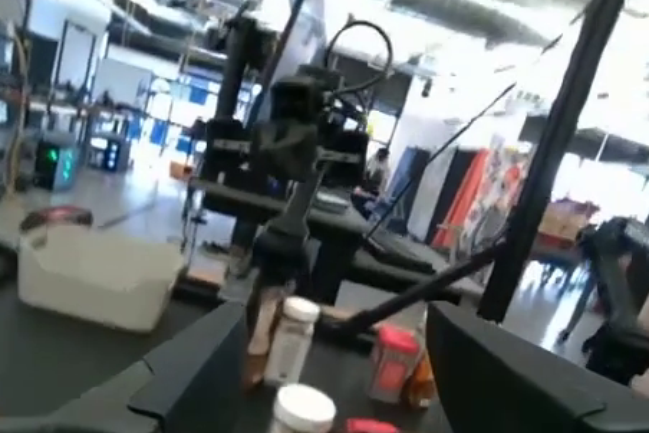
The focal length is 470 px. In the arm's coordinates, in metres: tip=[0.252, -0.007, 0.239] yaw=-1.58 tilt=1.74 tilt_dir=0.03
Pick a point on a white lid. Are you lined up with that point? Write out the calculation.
White lid: at (305, 407)
Going straight down, the gripper lands: below the picture
Error right in the picture ≈ 0.032 m
Error up in the picture ≈ 0.208 m
Picture right, in the arm's axes = (cos(yaw), sin(yaw)) = (cos(-1.58), sin(-1.58)) = (-0.009, -1.000)
Picture up, in the arm's axes = (-sin(yaw), cos(yaw)) = (1.000, -0.009)
Move = error right * picture right + error up * picture up = 0.032 * (-0.009, -1.000) + 0.208 * (1.000, -0.009) = (0.208, -0.034) m
New position = tip + move = (0.252, -0.007) + (0.208, -0.034) = (0.460, -0.041) m
Distance to move = sqrt(0.208^2 + (-0.034)^2) = 0.211 m
Lined up (within 0.02 m)? 0.211 >= 0.02, so no
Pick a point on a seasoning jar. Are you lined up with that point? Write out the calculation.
Seasoning jar: at (295, 328)
Going straight down, the gripper lands: below the picture
Error right in the picture ≈ 0.029 m
Error up in the picture ≈ 0.417 m
Picture right, in the arm's axes = (cos(yaw), sin(yaw)) = (cos(-1.58), sin(-1.58)) = (-0.009, -1.000)
Picture up, in the arm's axes = (-sin(yaw), cos(yaw)) = (1.000, -0.009)
Move = error right * picture right + error up * picture up = 0.029 * (-0.009, -1.000) + 0.417 * (1.000, -0.009) = (0.417, -0.033) m
New position = tip + move = (0.252, -0.007) + (0.417, -0.033) = (0.669, -0.040) m
Distance to move = sqrt(0.417^2 + (-0.033)^2) = 0.418 m
Lined up (within 0.02 m)? 0.418 >= 0.02, so no
